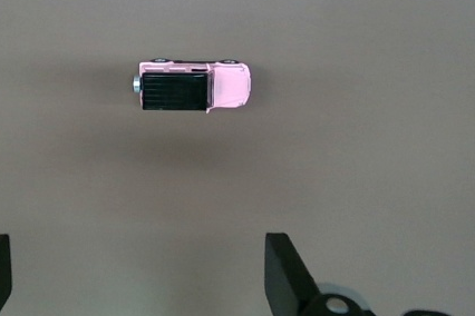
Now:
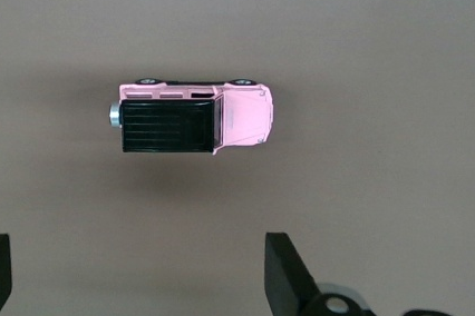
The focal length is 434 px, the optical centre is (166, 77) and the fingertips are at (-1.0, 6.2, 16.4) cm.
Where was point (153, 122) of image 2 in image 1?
[164, 89]
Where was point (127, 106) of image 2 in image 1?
[146, 77]
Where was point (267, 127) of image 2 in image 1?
[246, 94]
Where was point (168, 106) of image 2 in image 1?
[175, 77]
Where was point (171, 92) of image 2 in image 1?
[177, 68]
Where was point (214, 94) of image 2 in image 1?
[207, 69]
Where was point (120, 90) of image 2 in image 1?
[140, 66]
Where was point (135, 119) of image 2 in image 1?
[152, 86]
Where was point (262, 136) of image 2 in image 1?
[242, 100]
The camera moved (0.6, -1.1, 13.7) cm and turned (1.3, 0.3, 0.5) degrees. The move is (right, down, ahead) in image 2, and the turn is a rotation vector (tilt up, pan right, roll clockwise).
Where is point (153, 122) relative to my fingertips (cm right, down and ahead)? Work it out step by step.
In image 1: (164, 89)
Lens distortion: small
Corrected for the turn = (164, 89) rotated by (-1.3, -0.3, -0.5) degrees = (162, 99)
Parallax in y = 99 - 122 = -23 px
Pixels from centre = 99 - 77 = 22 px
Depth = (focal length · move down - pixels from centre · move ahead) / parallax = (434 · (-1.1) - 22 · 13.7) / (-23) = (-477.4 - 301.4) / (-23) = -778.8 / (-23) = 33.9 cm
Right of the camera = (x - centre x) · depth / focal length = (153 - 166) · 33.9 / 434 = -1.0 cm
Down from the camera = (y - centre y) · depth / focal length = (122 - 77) · 33.9 / 434 = 3.5 cm
From the fingertips = (right, down, depth) - fingertips = (-1.0, 3.5, 33.9) - (-1.0, 6.2, 16.4) = (0.0, -2.7, 17.5) cm
Between the fingers? no
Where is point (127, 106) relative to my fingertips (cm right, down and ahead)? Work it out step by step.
In image 1: (146, 77)
Lens distortion: small
Corrected for the turn = (146, 77) rotated by (-1.3, -0.3, -0.5) degrees = (144, 87)
Parallax in y = 87 - 106 = -19 px
Pixels from centre = 87 - 77 = 10 px
Depth = (focal length · move down - pixels from centre · move ahead) / parallax = (434 · (-1.1) - 10 · 13.7) / (-19) = (-477.4 - 137) / (-19) = -614.4 / (-19) = 32.3 cm
Right of the camera = (x - centre x) · depth / focal length = (127 - 166) · 32.3 / 434 = -2.9 cm
Down from the camera = (y - centre y) · depth / focal length = (106 - 77) · 32.3 / 434 = 2.2 cm
From the fingertips = (right, down, depth) - fingertips = (-2.9, 2.2, 32.3) - (-1.0, 6.2, 16.4) = (-1.9, -4.0, 15.9) cm
Between the fingers? no
